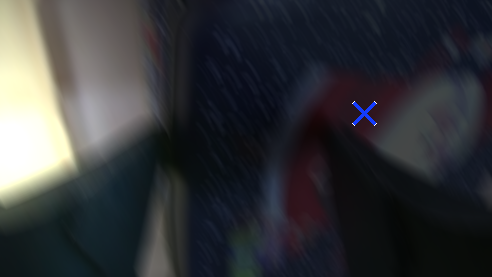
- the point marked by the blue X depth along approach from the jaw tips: 0.7 cm
